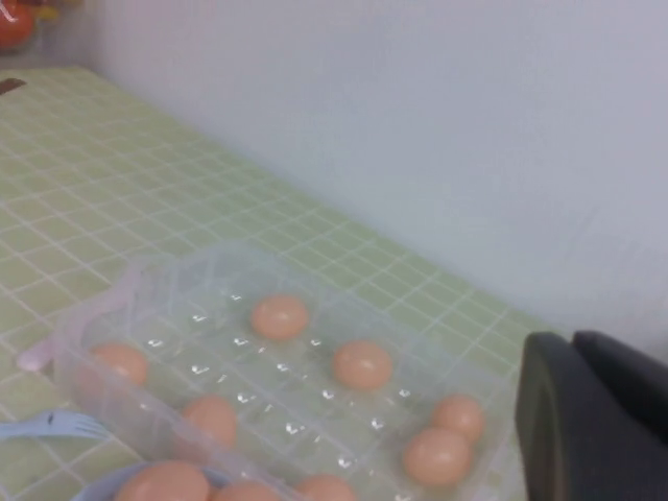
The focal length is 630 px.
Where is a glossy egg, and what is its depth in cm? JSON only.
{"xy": [279, 318], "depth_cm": 57.9}
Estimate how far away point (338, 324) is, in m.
0.604
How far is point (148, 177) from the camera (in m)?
0.820
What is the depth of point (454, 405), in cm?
52.1
